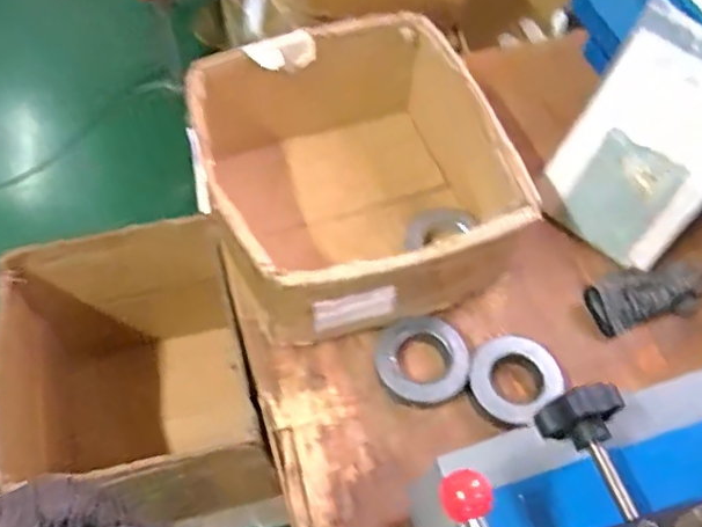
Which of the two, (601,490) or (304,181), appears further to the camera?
(304,181)

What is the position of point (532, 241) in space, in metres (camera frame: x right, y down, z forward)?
(0.239, -0.029, 0.882)

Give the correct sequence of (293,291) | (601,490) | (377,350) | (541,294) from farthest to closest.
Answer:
(541,294), (377,350), (293,291), (601,490)

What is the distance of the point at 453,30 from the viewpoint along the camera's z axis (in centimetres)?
109.2

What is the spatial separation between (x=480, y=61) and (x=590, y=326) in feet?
1.507

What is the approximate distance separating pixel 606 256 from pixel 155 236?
1.952ft

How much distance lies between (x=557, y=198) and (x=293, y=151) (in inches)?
13.92

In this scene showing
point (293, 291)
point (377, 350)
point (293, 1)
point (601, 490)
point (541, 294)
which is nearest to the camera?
point (601, 490)

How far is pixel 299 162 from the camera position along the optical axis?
0.876m

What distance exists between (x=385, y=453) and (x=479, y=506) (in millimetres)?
341

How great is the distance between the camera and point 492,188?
88.0 centimetres

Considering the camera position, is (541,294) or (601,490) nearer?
(601,490)

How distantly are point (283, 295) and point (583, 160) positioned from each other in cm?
43.9

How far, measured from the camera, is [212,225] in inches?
34.27

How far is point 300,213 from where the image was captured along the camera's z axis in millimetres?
870

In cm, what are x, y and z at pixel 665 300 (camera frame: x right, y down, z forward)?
(37.6, 4.4, 80.8)

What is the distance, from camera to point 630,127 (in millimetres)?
810

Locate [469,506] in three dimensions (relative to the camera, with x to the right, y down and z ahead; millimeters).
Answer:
(72, 149, 408)

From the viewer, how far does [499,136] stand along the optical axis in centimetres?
76.5

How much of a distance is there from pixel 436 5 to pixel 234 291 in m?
0.560

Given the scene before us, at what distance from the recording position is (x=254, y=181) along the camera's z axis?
0.870 m

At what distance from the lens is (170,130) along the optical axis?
6.438 ft

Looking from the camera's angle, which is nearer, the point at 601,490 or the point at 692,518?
the point at 692,518
